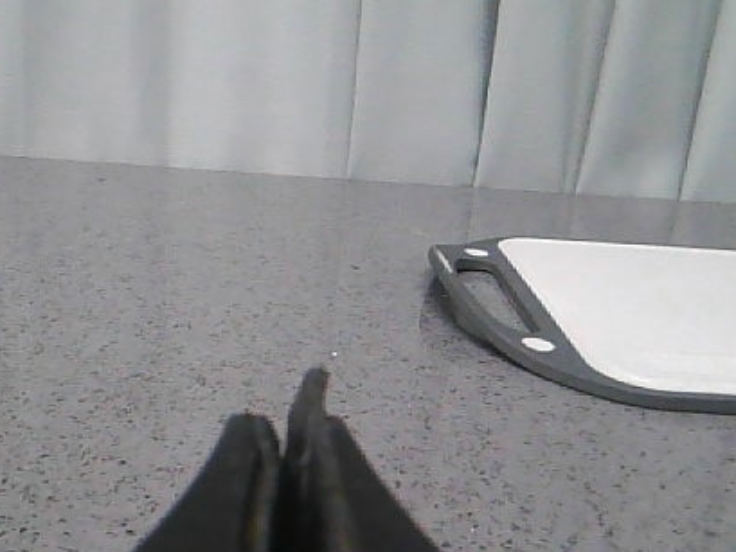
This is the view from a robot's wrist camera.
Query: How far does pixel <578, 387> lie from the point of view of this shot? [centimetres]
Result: 40.9 cm.
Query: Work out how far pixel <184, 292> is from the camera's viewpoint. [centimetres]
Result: 48.3 cm.
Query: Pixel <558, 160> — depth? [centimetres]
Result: 81.3 cm.
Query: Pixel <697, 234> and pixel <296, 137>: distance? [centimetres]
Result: 33.7 cm.
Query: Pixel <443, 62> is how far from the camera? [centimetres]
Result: 77.1 cm.
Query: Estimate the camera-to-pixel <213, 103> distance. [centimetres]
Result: 76.1 cm.
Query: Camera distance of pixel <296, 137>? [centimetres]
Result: 77.9 cm.
